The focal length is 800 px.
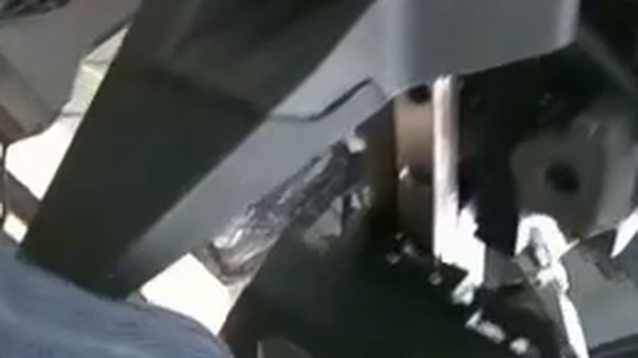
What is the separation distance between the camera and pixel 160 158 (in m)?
0.102

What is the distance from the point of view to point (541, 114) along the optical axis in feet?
0.502

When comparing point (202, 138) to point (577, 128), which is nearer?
point (202, 138)

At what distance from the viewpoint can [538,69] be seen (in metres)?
0.149

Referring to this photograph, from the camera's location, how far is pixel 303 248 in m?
0.179

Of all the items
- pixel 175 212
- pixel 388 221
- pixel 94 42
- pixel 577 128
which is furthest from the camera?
pixel 94 42

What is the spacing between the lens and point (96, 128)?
0.108 m

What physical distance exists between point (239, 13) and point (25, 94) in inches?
16.62

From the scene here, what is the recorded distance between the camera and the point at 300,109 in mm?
102

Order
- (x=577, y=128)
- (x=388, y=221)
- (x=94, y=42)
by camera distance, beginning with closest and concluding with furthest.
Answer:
1. (x=577, y=128)
2. (x=388, y=221)
3. (x=94, y=42)

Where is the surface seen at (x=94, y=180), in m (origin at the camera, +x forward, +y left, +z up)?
(0.103, 0.030, 0.000)

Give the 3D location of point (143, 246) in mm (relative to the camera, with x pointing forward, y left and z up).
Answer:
(97, 22, -8)

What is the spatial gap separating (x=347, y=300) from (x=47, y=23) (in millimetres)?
381

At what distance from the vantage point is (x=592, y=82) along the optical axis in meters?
0.148

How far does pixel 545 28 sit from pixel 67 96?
1.447 feet

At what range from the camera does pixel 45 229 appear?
3.99 inches

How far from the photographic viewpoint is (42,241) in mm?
100

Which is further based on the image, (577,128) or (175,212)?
(577,128)

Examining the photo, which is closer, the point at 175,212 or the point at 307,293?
the point at 175,212

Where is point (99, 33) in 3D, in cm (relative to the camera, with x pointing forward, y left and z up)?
(49.6, 14.0, 9.3)

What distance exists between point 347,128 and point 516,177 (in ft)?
0.204
